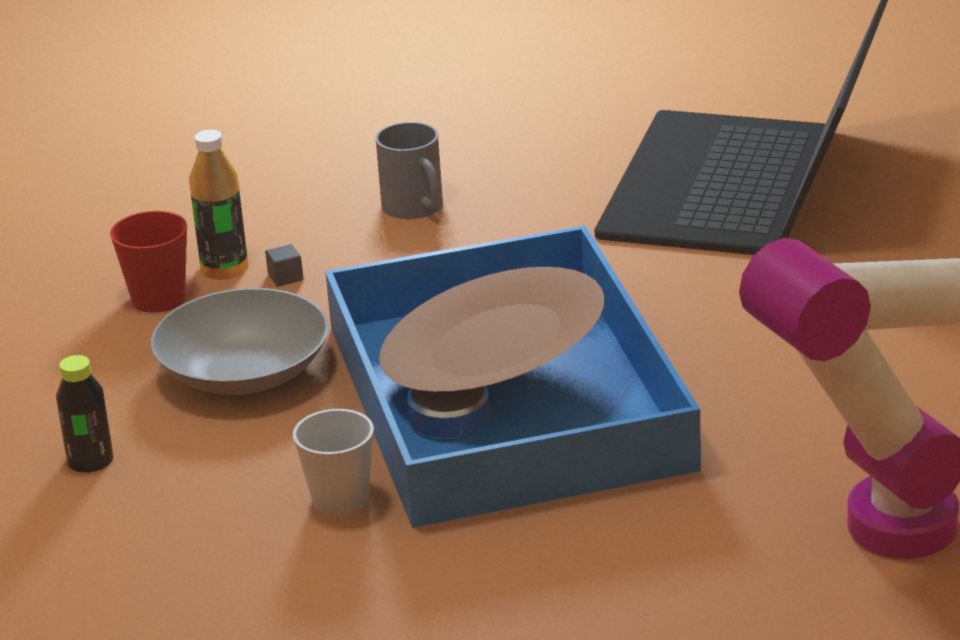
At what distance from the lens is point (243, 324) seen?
2757 millimetres

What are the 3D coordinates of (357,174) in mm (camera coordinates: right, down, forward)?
(-153, -182, 3088)

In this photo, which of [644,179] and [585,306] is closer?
[585,306]

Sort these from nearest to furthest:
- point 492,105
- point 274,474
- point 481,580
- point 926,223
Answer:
point 481,580
point 274,474
point 926,223
point 492,105

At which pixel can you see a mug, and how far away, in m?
(409,170), 2.946 m

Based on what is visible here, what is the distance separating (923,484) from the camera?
7.582 ft

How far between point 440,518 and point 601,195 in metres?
0.689

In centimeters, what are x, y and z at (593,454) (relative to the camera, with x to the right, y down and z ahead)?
(11.2, 13.3, 244.9)

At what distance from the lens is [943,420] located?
2.547 meters

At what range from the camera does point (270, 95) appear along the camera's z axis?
10.816 ft

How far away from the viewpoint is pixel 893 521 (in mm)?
2343

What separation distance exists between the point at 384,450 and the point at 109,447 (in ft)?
0.942

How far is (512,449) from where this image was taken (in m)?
2.421

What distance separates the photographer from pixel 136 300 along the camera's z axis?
9.258 feet

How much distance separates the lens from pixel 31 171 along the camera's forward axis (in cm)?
314.5

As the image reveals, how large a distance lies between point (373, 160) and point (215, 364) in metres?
0.502

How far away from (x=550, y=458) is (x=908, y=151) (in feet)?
2.777

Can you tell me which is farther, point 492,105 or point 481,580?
point 492,105

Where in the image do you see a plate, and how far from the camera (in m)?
(491, 329), 2.650 m
